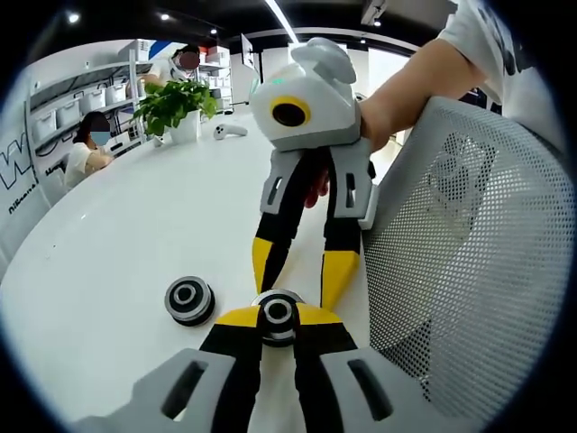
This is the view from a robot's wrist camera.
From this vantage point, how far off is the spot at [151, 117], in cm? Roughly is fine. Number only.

53

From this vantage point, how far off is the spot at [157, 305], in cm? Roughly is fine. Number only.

14

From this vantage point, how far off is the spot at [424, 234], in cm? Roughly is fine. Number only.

15

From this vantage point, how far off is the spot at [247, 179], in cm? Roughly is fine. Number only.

34

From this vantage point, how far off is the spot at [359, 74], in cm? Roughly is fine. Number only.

367

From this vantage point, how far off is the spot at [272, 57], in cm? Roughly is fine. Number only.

372

